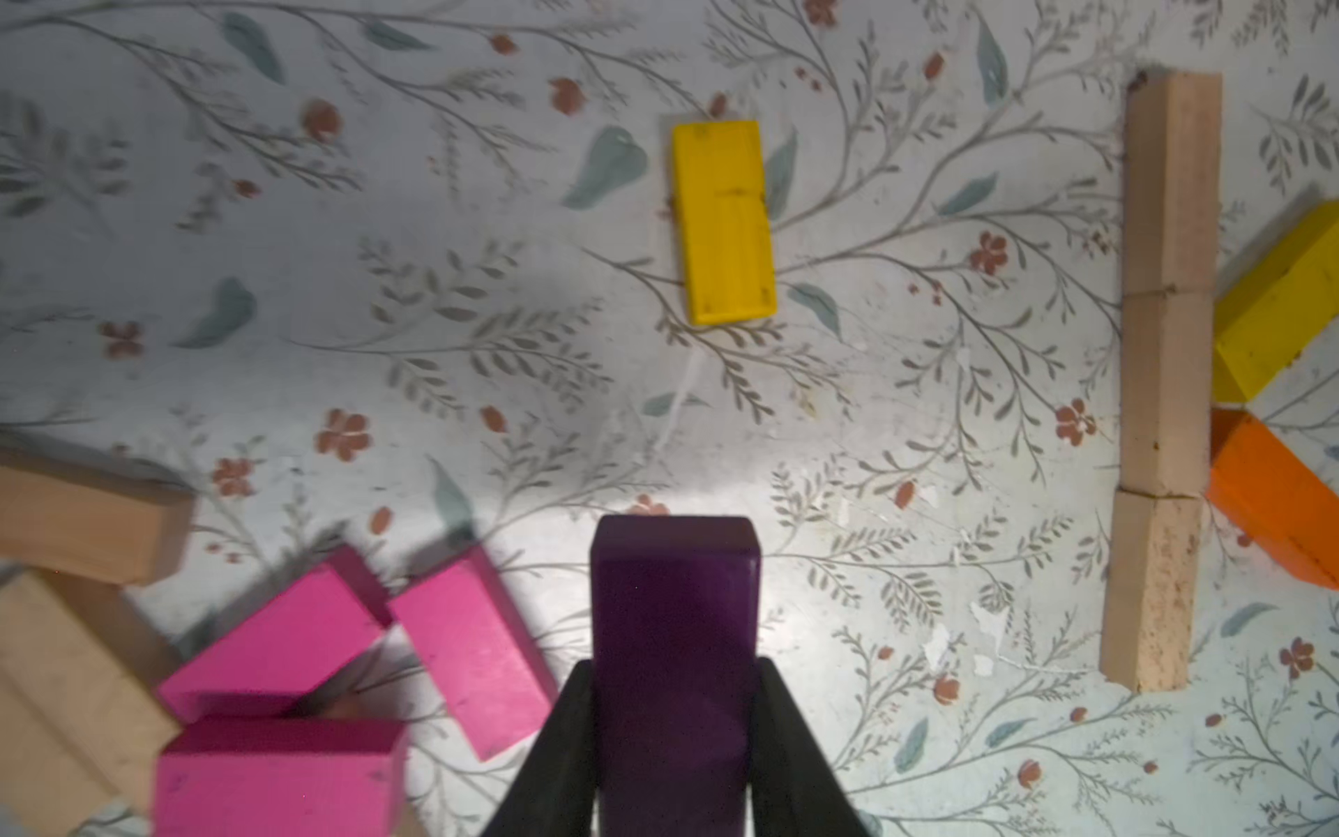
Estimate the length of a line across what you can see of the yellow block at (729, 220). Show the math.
True span ≈ 2.9 cm
Opposite edges: (680, 226), (766, 217)
Apparent span = √((766 − 680)² + (226 − 217)²) = 86 px
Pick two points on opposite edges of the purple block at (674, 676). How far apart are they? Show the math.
True span ≈ 2.5 cm
Opposite edges: (593, 676), (756, 676)
Apparent span = 756 − 593 = 163 px
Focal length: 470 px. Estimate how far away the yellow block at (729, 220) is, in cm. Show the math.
Distance = focal length × true span / apparent span = 470 × 2.9 / 86 = 15.8 cm
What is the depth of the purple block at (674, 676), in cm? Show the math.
Distance = focal length × true span / apparent span = 470 × 2.5 / 163 = 7.2 cm
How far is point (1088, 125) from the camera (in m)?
0.183
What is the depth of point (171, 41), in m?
0.140
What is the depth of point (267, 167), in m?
0.146
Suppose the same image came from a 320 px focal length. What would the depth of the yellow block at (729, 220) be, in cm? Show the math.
Distance = focal length × true span / apparent span = 320 × 2.9 / 86 = 10.8 cm
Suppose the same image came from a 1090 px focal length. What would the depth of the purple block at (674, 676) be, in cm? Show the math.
Distance = focal length × true span / apparent span = 1090 × 2.5 / 163 = 16.7 cm
